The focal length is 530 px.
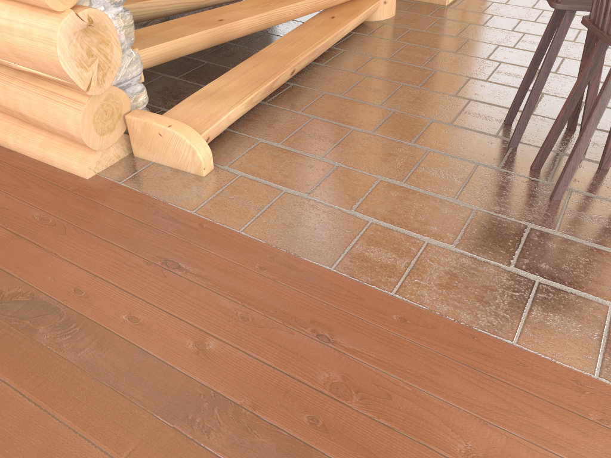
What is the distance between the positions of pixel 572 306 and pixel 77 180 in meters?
2.58

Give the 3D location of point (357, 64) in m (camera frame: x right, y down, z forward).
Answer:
(0.42, -1.33, 4.27)

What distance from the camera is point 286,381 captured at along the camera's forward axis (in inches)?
76.4

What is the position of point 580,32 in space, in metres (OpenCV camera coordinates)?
(2.55, -1.82, 4.90)

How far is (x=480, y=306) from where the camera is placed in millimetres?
2231

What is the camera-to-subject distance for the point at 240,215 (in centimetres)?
271

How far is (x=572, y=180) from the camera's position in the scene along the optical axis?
2977mm

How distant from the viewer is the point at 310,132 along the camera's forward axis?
11.1ft

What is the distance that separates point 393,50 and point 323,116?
4.48 feet

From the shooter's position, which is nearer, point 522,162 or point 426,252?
point 426,252

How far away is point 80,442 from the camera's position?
68.9 inches

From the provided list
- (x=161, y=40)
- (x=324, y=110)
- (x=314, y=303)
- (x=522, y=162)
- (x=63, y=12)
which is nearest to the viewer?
(x=314, y=303)

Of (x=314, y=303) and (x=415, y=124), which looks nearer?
(x=314, y=303)

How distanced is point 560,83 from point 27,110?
367 centimetres

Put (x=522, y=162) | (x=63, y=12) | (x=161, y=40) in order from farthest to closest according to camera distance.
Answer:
1. (x=161, y=40)
2. (x=522, y=162)
3. (x=63, y=12)

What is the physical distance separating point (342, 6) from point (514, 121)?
2132 mm

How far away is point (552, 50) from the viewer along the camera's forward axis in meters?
2.91

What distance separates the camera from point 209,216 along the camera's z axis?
8.88 feet

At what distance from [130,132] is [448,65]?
2.59 metres

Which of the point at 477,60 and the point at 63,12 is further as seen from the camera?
the point at 477,60

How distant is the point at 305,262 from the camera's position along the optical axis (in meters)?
2.44

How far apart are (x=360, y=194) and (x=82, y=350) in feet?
5.13

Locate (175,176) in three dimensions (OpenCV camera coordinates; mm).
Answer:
(-736, -295, 2989)
